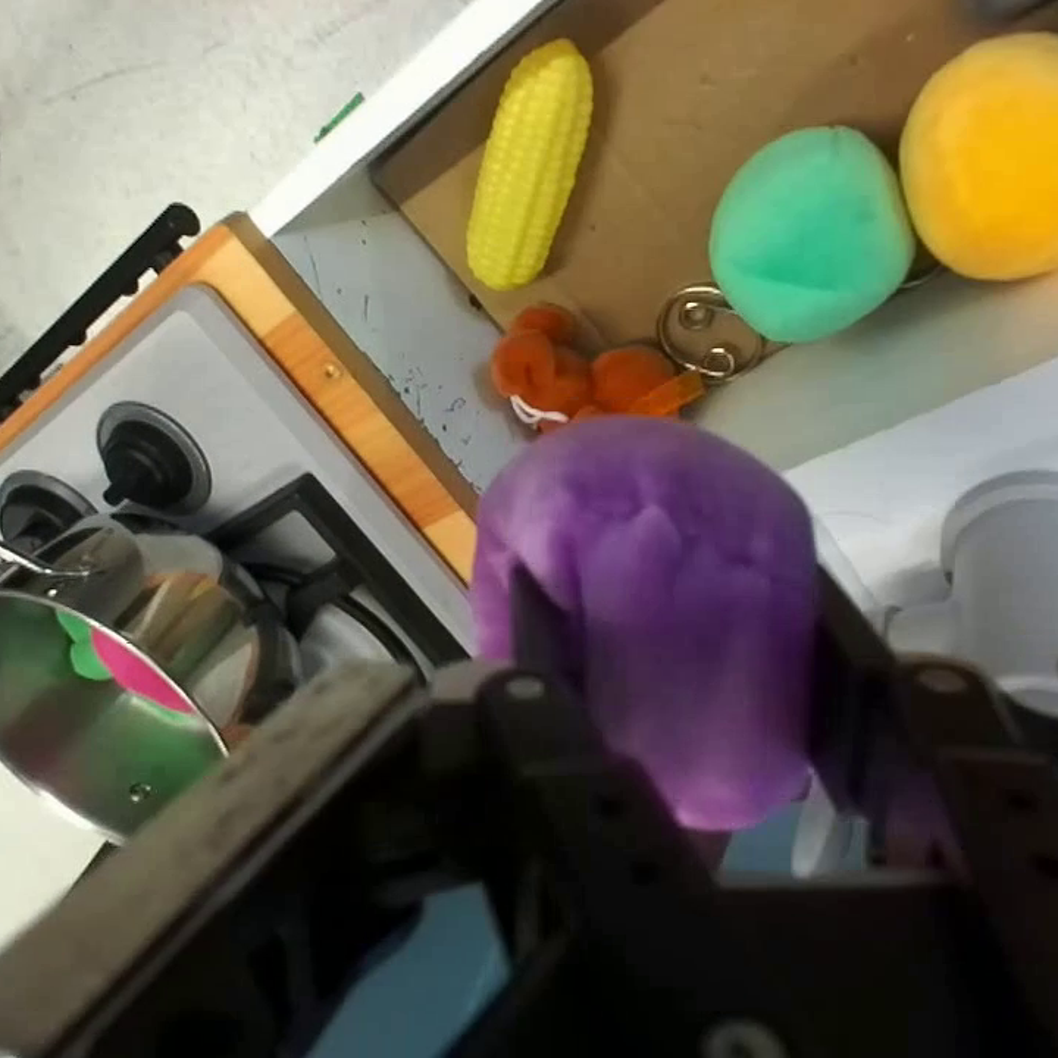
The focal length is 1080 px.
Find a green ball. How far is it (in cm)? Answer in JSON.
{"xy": [810, 235], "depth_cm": 36.2}
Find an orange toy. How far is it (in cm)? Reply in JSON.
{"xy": [631, 379], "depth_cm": 42.8}
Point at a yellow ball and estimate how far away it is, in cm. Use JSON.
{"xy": [1021, 155], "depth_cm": 31.6}
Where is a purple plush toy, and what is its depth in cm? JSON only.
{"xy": [650, 545], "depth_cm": 15.7}
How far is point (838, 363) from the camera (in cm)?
39.0
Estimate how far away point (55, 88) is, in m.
1.079
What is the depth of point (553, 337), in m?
0.439
